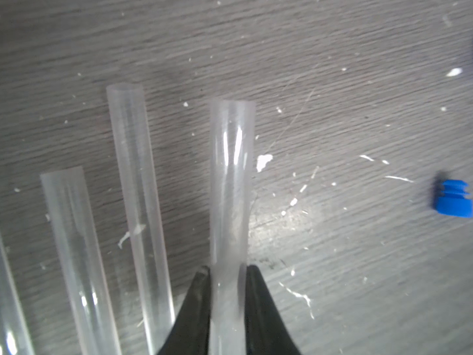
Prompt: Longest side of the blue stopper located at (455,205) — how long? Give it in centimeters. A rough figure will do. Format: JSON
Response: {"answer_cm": 2}

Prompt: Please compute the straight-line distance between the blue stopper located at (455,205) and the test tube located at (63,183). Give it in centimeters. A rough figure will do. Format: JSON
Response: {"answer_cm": 22}

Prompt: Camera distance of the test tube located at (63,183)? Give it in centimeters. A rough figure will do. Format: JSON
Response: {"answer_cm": 10}

